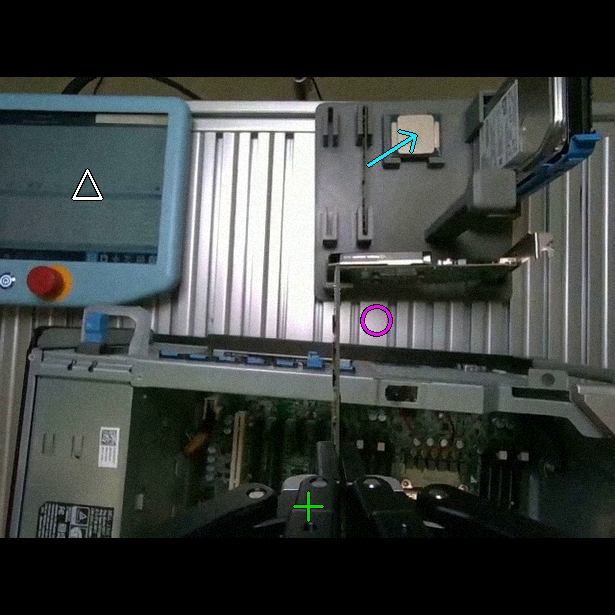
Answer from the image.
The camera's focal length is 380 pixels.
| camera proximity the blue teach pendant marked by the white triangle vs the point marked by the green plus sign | The point marked by the green plus sign |
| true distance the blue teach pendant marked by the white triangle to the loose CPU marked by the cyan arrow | 350 millimeters |
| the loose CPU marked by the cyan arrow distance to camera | 392 millimeters |
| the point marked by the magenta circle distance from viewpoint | 406 millimeters |
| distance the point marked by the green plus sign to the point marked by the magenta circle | 322 millimeters |
